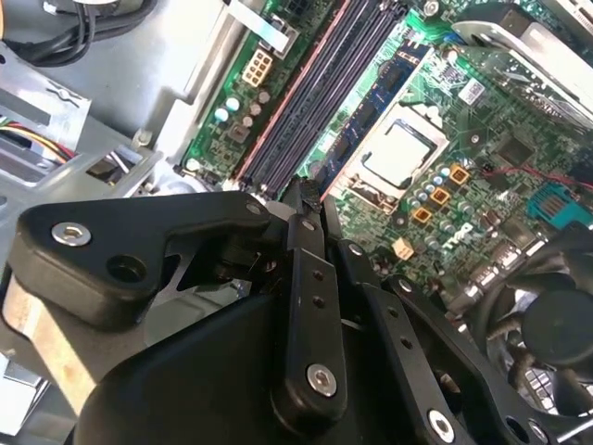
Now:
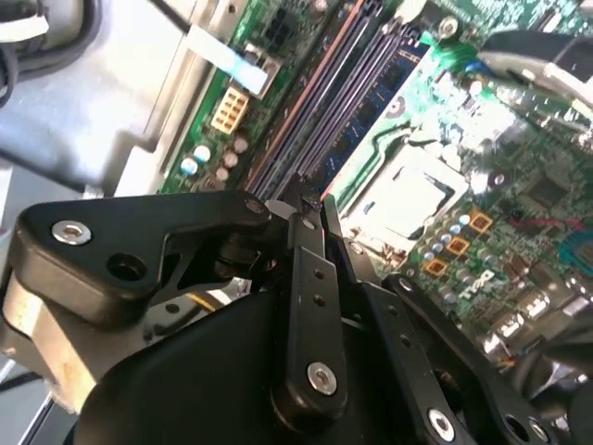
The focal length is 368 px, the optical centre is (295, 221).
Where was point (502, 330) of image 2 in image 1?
[480, 280]
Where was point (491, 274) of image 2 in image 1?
[470, 227]
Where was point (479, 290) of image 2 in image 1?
[460, 242]
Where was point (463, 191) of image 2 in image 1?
[444, 146]
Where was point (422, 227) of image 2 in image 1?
[410, 178]
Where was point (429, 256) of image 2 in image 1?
[416, 204]
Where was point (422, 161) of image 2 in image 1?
[410, 119]
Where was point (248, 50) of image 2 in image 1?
[275, 19]
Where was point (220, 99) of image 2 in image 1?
[250, 59]
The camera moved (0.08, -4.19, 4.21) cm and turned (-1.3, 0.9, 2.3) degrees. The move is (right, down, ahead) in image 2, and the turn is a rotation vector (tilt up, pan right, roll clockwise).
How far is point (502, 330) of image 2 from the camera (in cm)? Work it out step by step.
In image 1: (480, 280)
Lens distortion: small
Corrected for the turn = (480, 280) rotated by (1.3, -0.9, -2.3) degrees = (474, 264)
Disparity in y = 264 - 330 = -66 px
Pixels from centre = 264 - 221 = 43 px
Depth = (focal length × move down - pixels from centre × move ahead) / disparity = (368 × (-4.19) - 43 × 4.21) / (-66) = (-1541.92 - 181.03) / (-66) = -1722.95 / (-66) = 26.1 cm
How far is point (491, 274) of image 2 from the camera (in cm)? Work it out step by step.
In image 1: (470, 227)
Lens distortion: small
Corrected for the turn = (470, 227) rotated by (1.3, -0.9, -2.3) degrees = (463, 212)
Disparity in y = 212 - 274 = -62 px
Pixels from centre = 212 - 221 = -9 px
Depth = (focal length × move down - pixels from centre × move ahead) / disparity = (368 × (-4.19) - (-9) × 4.21) / (-62) = (-1541.92 - (-37.89)) / (-62) = -1504.03 / (-62) = 24.3 cm
